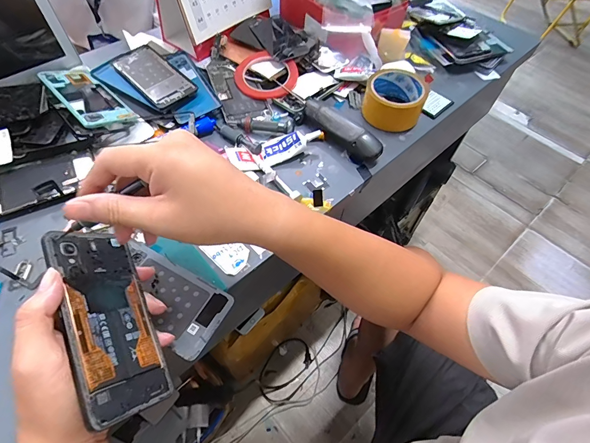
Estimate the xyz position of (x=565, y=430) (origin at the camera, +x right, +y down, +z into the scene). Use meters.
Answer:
(0.185, 0.143, 0.229)

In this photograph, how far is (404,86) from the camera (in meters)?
0.551

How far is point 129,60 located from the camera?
1.841 ft

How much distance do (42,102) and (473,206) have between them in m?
1.412

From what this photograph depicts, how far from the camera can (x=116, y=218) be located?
0.242 meters

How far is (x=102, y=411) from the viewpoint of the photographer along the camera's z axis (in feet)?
0.791

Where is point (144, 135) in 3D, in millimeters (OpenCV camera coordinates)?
(-224, -128, 498)

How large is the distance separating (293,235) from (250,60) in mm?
430

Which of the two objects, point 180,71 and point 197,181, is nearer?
point 197,181

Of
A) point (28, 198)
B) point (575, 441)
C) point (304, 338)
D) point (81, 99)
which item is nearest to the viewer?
point (575, 441)

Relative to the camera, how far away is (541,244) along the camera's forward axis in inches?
50.09

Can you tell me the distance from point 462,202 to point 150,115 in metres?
1.261

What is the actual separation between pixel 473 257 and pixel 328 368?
0.678 metres

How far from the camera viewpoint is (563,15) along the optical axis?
6.793 feet

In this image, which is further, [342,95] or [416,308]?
[342,95]

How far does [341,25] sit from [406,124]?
0.208m

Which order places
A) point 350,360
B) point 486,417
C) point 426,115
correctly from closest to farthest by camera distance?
point 486,417, point 426,115, point 350,360

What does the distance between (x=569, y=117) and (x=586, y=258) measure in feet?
2.829

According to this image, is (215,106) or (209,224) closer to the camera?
(209,224)

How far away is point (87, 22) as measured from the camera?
84.5 centimetres

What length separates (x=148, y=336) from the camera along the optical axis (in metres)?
0.303

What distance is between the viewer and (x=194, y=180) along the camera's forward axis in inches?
9.16

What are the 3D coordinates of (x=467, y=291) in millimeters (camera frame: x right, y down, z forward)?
(176, 71, 342)
